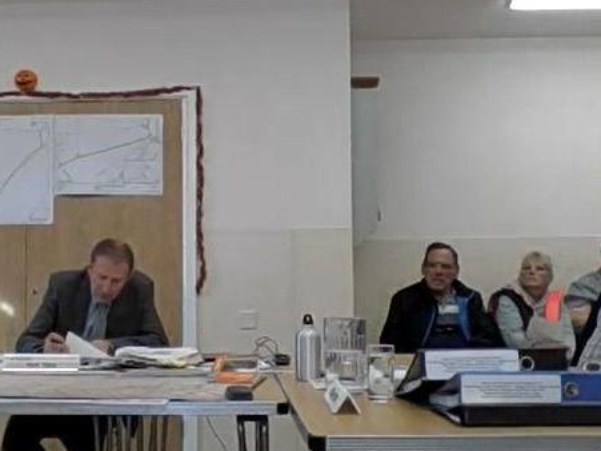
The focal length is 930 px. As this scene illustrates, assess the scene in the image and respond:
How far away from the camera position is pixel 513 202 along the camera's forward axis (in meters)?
5.51

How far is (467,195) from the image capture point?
5.51m

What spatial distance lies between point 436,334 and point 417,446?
10.4ft

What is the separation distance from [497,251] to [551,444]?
385cm

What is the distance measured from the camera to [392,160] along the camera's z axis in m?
5.52

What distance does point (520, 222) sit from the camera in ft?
18.0

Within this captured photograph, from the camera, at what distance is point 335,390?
2.02 m

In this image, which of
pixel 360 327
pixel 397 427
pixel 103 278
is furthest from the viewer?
pixel 103 278

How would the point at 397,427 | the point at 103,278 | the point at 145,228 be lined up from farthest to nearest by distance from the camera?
the point at 145,228 → the point at 103,278 → the point at 397,427

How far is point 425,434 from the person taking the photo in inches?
66.1

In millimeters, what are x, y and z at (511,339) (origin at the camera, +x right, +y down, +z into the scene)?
(1081, 587, 4858)

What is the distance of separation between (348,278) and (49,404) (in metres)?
2.80

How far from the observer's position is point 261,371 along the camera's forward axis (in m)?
2.83

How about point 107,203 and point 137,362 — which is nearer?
point 137,362

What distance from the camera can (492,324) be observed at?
4.87 m

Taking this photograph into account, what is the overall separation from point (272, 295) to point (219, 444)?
2.65ft

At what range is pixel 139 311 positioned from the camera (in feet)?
12.4

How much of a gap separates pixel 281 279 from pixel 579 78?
221 cm

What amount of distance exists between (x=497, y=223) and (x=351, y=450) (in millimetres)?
4014

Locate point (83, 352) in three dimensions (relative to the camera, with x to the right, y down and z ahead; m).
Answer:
(-0.70, 0.41, 2.99)

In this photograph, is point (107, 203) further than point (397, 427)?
Yes

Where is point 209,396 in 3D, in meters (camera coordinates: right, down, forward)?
(-0.21, 0.40, 2.16)

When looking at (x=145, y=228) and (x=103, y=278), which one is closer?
(x=103, y=278)
